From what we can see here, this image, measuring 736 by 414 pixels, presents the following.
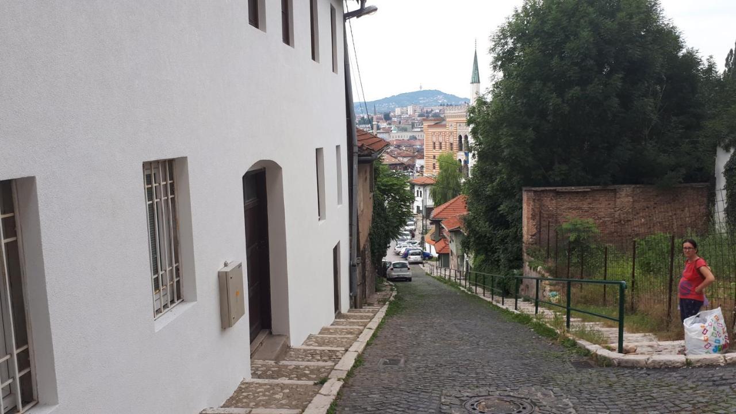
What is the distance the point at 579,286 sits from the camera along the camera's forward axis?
1451 centimetres

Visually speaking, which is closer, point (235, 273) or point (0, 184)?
point (0, 184)

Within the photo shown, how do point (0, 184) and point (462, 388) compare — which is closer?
point (0, 184)

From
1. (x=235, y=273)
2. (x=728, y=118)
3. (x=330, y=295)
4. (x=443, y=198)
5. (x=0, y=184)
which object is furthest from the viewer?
(x=443, y=198)

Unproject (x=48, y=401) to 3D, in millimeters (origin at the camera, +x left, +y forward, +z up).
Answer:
(1726, 3354, -1052)

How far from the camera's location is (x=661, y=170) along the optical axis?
63.8ft

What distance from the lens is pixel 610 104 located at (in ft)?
60.6

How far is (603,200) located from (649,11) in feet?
20.4

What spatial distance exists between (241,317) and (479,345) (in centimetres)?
453

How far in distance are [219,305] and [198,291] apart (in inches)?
22.0

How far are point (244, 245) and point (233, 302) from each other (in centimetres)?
95

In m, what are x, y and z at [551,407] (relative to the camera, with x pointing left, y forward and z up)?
(-1.73, 5.86, -1.89)

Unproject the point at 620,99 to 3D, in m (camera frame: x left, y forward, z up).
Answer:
(-7.93, 19.48, 3.38)

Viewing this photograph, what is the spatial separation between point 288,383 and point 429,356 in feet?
9.01

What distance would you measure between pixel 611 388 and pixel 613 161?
47.4 ft

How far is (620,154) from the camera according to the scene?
761 inches

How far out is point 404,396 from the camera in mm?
6352

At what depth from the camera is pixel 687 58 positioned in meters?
20.5

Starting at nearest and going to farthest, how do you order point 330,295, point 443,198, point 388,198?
point 330,295 < point 388,198 < point 443,198

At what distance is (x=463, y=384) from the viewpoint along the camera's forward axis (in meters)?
6.82

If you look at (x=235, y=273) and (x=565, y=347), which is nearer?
(x=235, y=273)

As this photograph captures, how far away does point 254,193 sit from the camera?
8.54 metres

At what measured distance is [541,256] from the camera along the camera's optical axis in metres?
18.9
